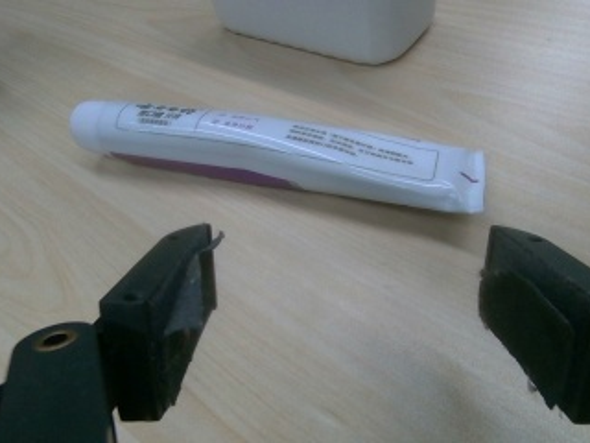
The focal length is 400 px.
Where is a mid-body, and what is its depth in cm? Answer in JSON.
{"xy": [290, 157], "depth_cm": 16.7}
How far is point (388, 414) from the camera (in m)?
0.126
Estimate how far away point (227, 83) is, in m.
0.246
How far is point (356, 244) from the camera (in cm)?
16.5
